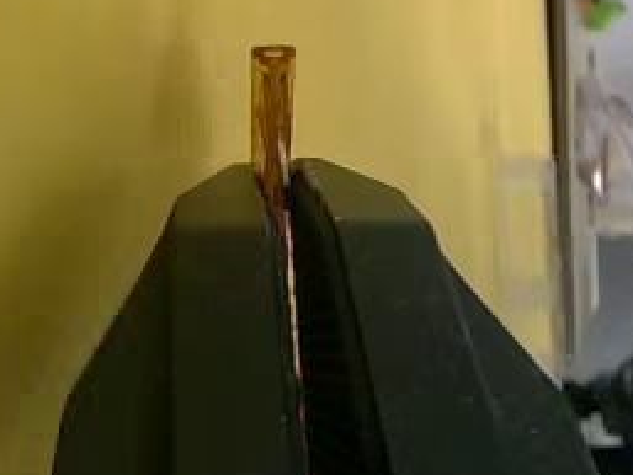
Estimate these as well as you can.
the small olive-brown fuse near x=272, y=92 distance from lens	0.106 meters
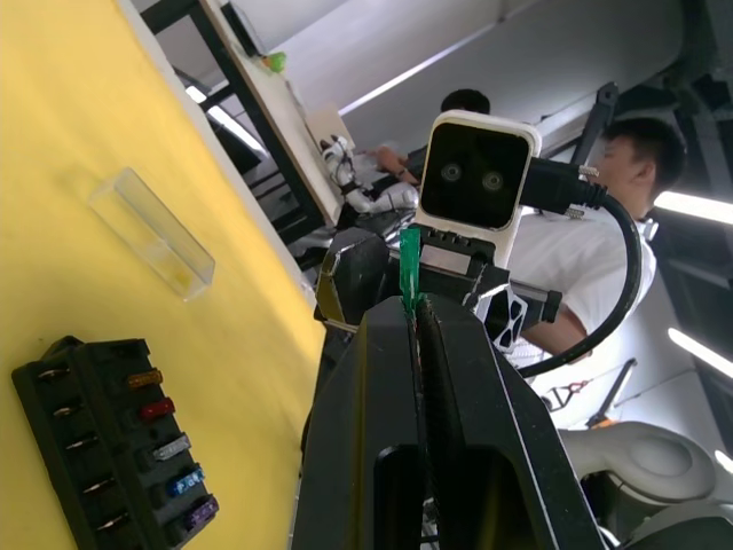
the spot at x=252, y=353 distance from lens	0.396 meters
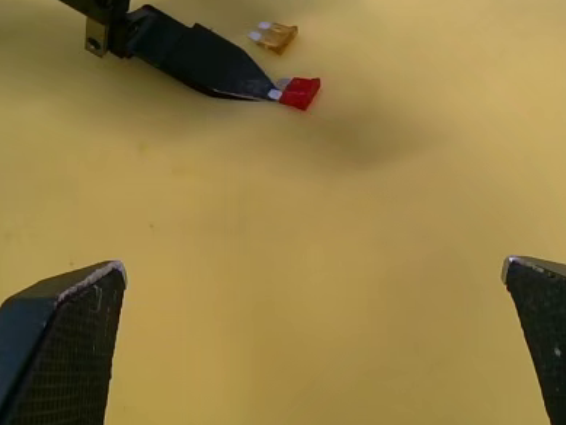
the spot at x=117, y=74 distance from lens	0.245 meters
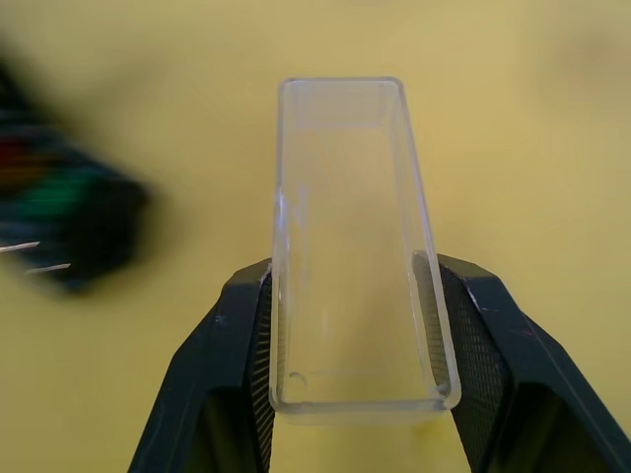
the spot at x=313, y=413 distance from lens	0.079 meters
